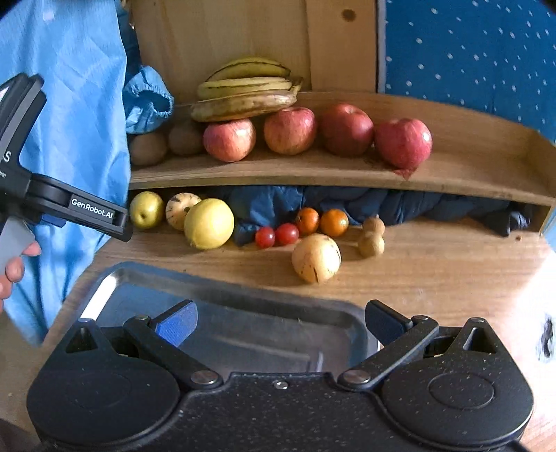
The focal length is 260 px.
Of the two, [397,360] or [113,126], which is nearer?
[397,360]

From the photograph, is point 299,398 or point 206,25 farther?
point 206,25

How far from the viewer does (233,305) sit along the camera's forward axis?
23.8cm

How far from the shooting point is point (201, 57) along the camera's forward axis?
296mm

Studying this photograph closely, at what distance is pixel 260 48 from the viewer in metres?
0.281

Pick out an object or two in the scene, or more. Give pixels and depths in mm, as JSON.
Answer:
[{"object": "metal tray", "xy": [243, 306], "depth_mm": 236}, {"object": "shelf", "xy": [313, 172], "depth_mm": 281}]

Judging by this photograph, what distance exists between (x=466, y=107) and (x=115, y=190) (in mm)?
517

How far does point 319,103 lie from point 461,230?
0.251 m

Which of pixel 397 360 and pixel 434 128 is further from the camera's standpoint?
pixel 434 128

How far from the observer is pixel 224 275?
27.3cm

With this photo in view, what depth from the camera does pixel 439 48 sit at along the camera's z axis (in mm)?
220

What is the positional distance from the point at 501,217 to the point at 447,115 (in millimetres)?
160

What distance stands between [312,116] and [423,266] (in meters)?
0.213

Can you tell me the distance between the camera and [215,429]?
0.039 metres

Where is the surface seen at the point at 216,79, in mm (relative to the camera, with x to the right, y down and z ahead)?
(-85, -208, 288)

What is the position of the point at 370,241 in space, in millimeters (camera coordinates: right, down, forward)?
(92, 4, 258)

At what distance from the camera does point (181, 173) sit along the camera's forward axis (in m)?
0.311

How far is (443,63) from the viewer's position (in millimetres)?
233
